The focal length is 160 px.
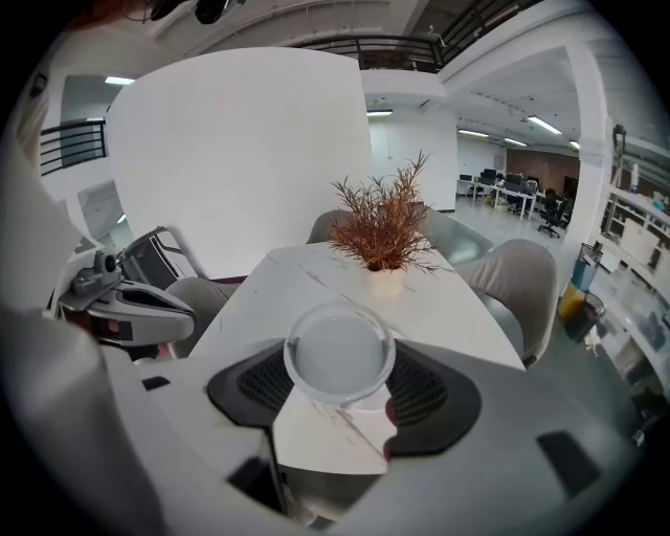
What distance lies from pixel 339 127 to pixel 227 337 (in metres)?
1.508

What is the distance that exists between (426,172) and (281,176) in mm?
3758

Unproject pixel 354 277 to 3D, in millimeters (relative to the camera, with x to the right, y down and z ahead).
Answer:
(52, 33, 447)

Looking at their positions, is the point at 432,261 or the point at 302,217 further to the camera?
the point at 302,217

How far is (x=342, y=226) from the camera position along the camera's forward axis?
293 millimetres

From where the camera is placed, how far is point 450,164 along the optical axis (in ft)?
10.140

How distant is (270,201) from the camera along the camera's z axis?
1.370m

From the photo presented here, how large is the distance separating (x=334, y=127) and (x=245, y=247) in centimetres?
149.2

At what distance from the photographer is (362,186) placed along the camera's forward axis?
1292 mm

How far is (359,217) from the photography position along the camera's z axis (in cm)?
27.8

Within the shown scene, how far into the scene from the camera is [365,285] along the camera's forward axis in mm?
375

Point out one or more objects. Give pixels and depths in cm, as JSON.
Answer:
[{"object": "white pot", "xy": [384, 282], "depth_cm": 33.4}, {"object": "cup", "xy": [340, 355], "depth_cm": 7.9}]

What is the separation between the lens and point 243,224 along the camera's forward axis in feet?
4.926

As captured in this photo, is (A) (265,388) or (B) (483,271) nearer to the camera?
(A) (265,388)

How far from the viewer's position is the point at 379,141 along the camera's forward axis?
10.223 feet

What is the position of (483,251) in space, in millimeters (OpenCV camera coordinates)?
(2113, -211, 1795)

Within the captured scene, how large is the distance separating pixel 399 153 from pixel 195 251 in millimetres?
4488

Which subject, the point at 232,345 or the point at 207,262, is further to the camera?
the point at 207,262
